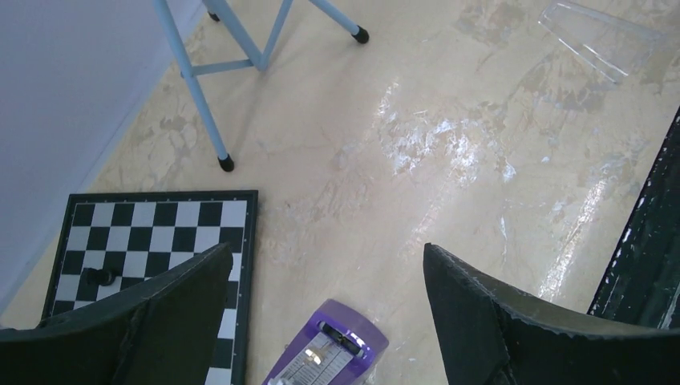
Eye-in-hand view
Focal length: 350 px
Prompt: what's the forward distance to the purple stapler at pixel x=336, y=362 from the fingertips along the tool axis
Use a full sentence.
Response: Projected onto the approach axis, the distance from the fingertips to the purple stapler at pixel x=336, y=362 comes to 1.6 cm.

